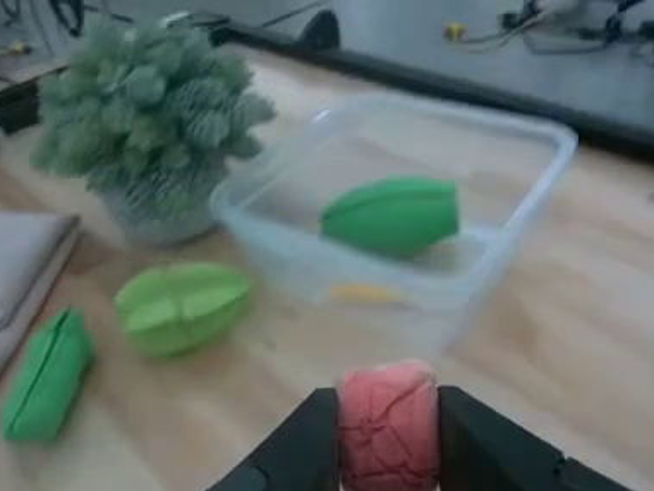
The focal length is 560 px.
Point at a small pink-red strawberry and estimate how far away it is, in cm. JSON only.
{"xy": [387, 436], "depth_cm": 9.6}
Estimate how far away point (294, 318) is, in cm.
34.4
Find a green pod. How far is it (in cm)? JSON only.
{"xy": [390, 217], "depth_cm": 34.4}
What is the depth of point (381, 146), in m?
0.485
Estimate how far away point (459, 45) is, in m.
2.912
